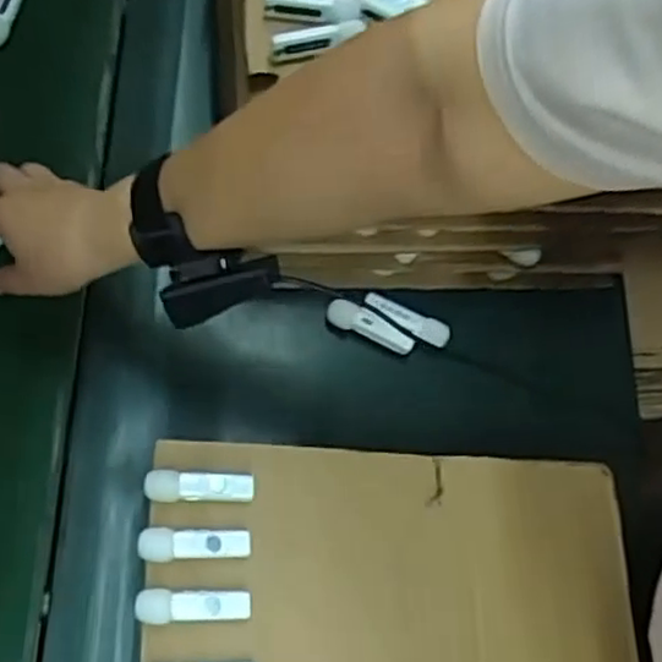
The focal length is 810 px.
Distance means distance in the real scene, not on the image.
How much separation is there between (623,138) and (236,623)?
32.7 cm

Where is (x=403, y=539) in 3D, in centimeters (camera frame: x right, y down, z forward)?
(4.4, 13.0, 50.9)

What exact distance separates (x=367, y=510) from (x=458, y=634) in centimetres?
9.1

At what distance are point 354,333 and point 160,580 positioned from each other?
23.4cm

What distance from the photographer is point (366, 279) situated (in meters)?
0.61

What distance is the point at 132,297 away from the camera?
58.9 centimetres

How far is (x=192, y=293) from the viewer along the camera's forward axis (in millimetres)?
480

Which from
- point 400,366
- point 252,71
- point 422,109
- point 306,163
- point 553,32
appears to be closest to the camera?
point 553,32

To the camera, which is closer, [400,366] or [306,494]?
[306,494]

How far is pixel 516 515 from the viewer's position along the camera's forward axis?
21.03 inches

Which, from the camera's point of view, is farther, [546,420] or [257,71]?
[546,420]

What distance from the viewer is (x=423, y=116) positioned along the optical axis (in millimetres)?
338

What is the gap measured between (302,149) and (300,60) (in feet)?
0.68

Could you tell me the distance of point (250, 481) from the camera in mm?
490

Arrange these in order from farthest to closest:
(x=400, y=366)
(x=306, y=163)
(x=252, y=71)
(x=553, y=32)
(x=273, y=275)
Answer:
(x=400, y=366)
(x=252, y=71)
(x=273, y=275)
(x=306, y=163)
(x=553, y=32)

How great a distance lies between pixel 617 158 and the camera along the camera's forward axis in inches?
11.53

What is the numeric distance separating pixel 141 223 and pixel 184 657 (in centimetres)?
24.6

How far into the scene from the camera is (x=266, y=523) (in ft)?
1.59

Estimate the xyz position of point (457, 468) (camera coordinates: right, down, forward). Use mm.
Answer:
(79, 88, 529)

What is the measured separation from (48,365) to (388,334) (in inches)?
9.79

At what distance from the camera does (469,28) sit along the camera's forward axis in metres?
0.33

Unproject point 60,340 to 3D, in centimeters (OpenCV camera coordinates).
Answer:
(-19.8, 0.7, 57.5)

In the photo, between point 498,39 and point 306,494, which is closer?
point 498,39
